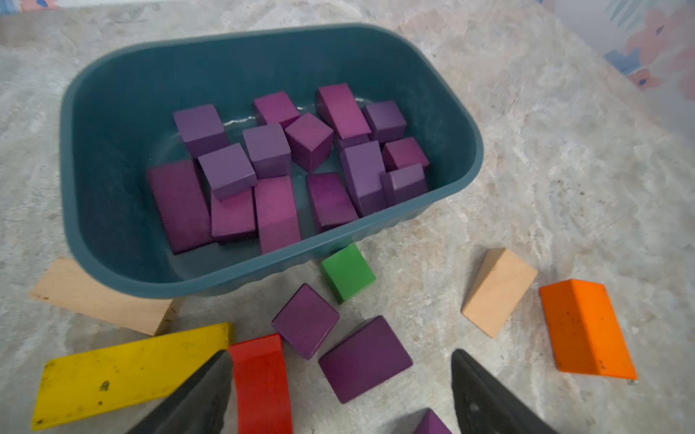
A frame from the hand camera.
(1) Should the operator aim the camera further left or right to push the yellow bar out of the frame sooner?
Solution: right
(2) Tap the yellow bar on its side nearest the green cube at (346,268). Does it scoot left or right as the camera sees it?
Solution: left
